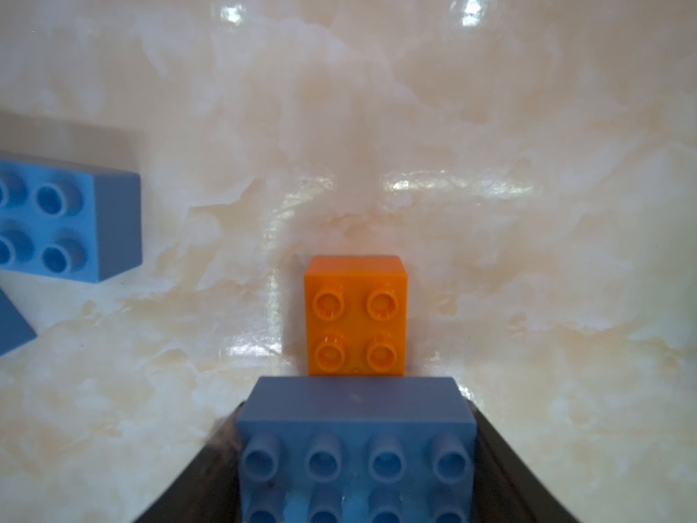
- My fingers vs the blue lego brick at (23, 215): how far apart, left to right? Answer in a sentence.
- The side-to-side move that centers the gripper on the blue lego brick at (23, 215) is 0.096 m left.
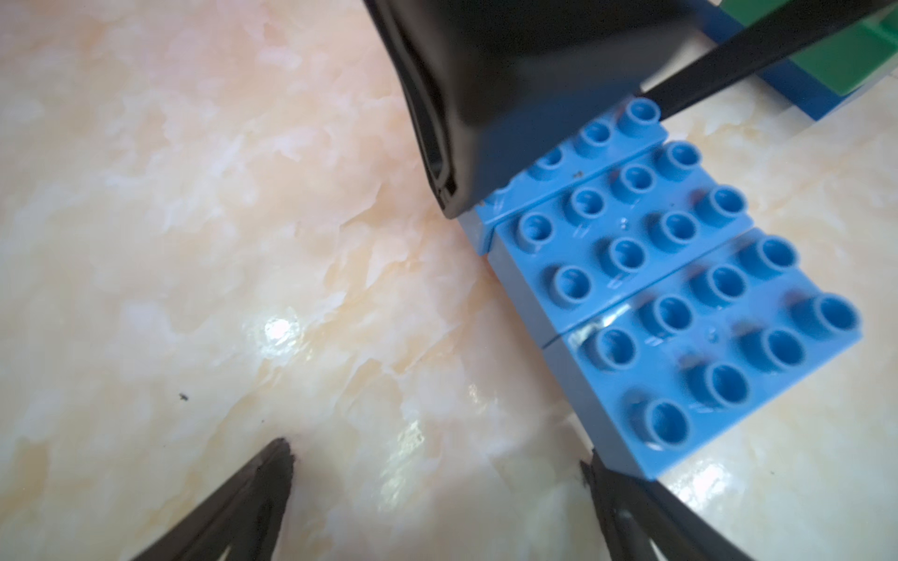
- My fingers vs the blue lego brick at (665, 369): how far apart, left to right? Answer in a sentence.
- The side-to-side move that centers the gripper on the blue lego brick at (665, 369) is 0.047 m right.
